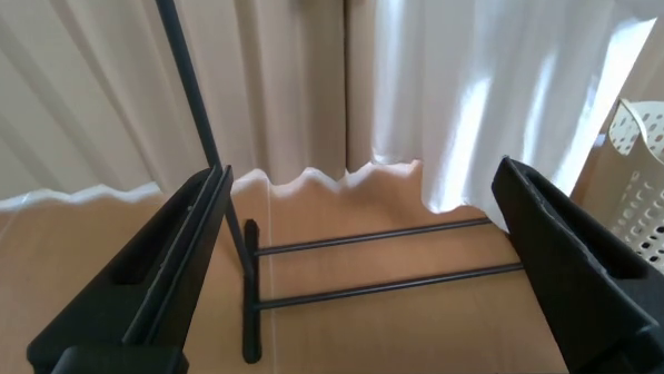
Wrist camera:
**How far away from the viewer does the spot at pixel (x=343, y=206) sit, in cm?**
around 119.0 centimeters

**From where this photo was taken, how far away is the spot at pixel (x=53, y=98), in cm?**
around 98.9 centimeters

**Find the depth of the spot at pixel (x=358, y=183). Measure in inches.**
around 49.8 inches

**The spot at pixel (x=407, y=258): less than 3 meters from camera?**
yes

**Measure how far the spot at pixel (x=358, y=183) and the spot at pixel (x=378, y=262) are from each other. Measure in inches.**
around 13.0 inches

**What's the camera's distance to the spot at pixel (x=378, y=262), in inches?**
around 40.3 inches

